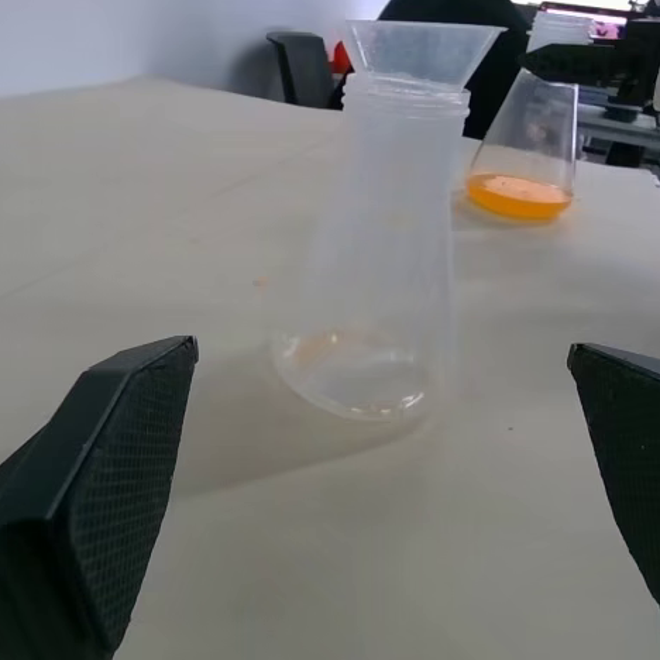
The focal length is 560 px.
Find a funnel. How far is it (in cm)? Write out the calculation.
Pixel: (428, 52)
Endpoints: (347, 50), (481, 58)
Size in pixels = sqrt((481 - 347)^2 + (58 - 50)^2) = 134 px
True size ≈ 4.2 cm
Distance = focal length * true size / size in pixels = 560 * 4.2 / 134 = 17.6 cm
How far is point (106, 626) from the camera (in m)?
0.064
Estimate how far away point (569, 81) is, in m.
0.388
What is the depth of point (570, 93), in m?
0.420
